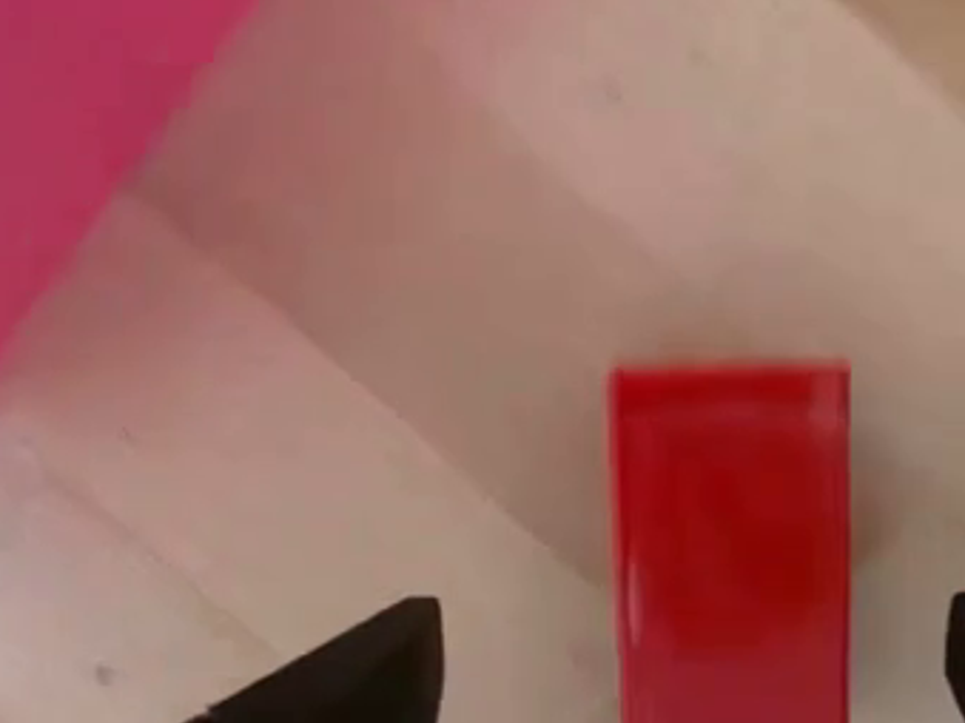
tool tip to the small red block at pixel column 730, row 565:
1.1 inches
